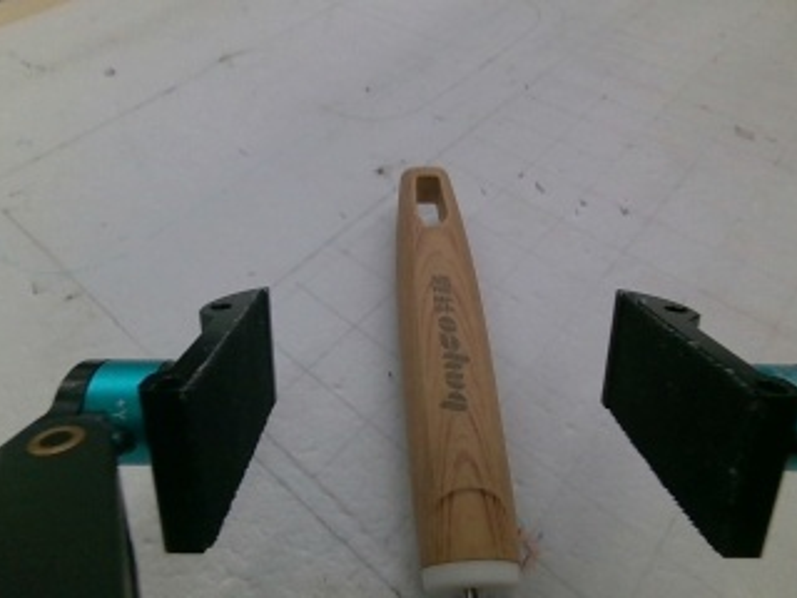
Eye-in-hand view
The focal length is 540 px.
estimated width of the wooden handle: 2.3 centimeters
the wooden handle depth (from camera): 11.8 centimeters
